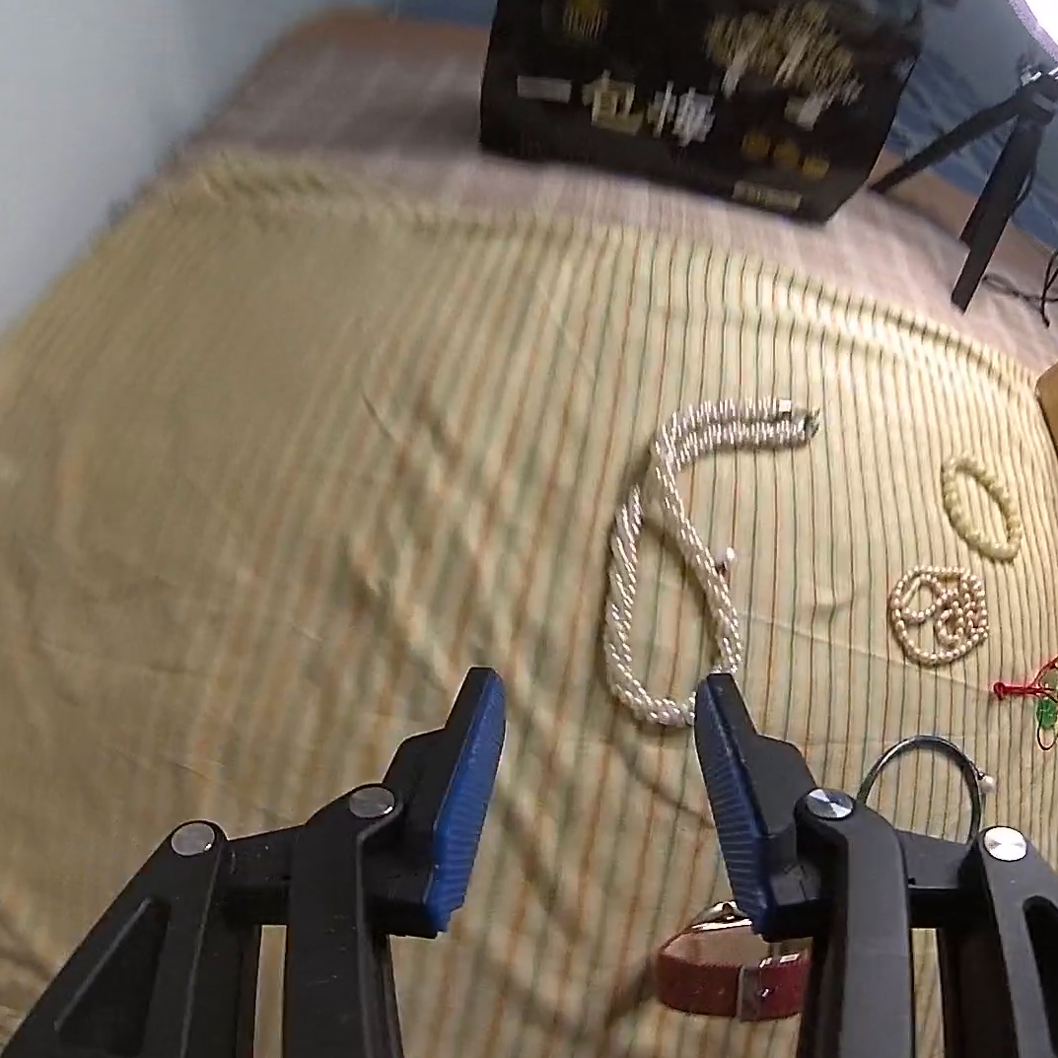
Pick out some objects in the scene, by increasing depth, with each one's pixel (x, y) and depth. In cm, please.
- white pearl necklace: [956, 608], 24.2 cm
- white pearl necklace: [694, 432], 24.8 cm
- white pearl necklace: [1006, 550], 26.3 cm

